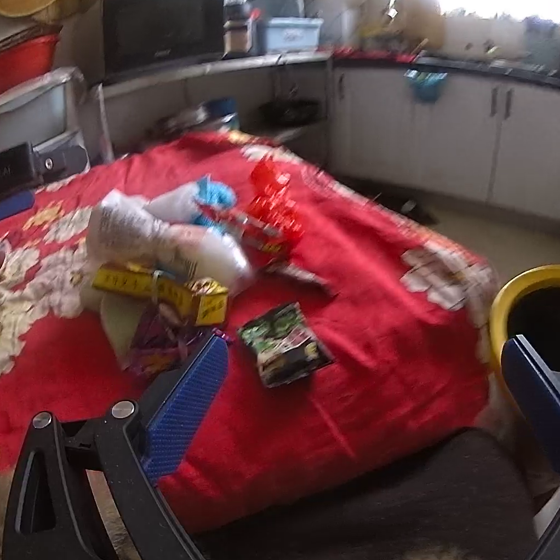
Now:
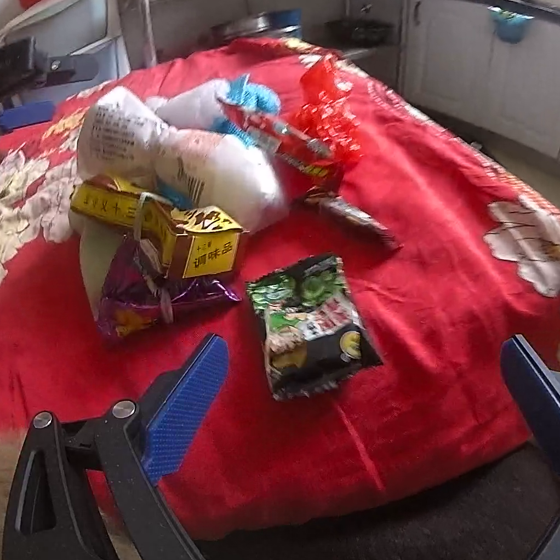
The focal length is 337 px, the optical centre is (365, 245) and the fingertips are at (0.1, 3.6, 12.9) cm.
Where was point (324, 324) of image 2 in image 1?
[294, 342]
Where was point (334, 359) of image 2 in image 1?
[302, 360]
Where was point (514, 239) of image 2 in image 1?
[423, 275]
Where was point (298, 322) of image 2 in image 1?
[276, 344]
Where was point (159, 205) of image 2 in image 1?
[170, 279]
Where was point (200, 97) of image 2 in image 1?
[179, 199]
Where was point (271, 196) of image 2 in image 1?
[243, 269]
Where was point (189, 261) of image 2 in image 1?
[199, 313]
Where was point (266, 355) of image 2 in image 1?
[259, 367]
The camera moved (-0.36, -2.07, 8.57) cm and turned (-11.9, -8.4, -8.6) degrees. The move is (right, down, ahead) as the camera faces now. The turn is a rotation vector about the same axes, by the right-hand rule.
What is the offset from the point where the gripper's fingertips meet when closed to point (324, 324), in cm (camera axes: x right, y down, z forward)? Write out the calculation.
In image 1: (294, 342)
Lens distortion: small
With the camera's turn undone = (294, 342) rotated by (11.9, 8.4, 8.6) degrees = (338, 261)
Parallax in y = 261 - 324 = -63 px
Pixels from centre = 261 - 245 = 16 px
Depth = (focal length * move down - pixels from centre * move ahead) / parallax = (337 * (-2.07) - 16 * 8.57) / (-63) = (-697.59 - 137.12) / (-63) = -834.71 / (-63) = 13.2 cm
Right of the camera = (x - centre x) * depth / focal length = (324 - 365) * 13.2 / 337 = -1.6 cm
Down from the camera = (y - centre y) * depth / focal length = (324 - 245) * 13.2 / 337 = 3.1 cm
Offset = (right, down, depth) - fingertips = (-1.6, 3.1, 13.2) - (0.1, 3.6, 12.9) = (-1.7, -0.5, 0.3) cm
Would closing now pinch that exact spot? yes
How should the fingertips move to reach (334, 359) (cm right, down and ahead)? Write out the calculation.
In image 1: (302, 360)
Lens distortion: small
With the camera's turn undone = (302, 360) rotated by (11.9, 8.4, 8.6) degrees = (343, 278)
Parallax in y = 278 - 359 = -81 px
Pixels from centre = 278 - 245 = 33 px
Depth = (focal length * move down - pixels from centre * move ahead) / parallax = (337 * (-2.07) - 33 * 8.57) / (-81) = (-697.59 - 282.81) / (-81) = -980.4 / (-81) = 12.1 cm
Right of the camera ≈ -1.2 cm
Down from the camera ≈ 4.3 cm
Offset = (right, down, depth) - fingertips = (-1.2, 4.3, 12.1) - (0.1, 3.6, 12.9) = (-1.3, 0.7, -0.8) cm
Would closing now pinch that exact spot? yes
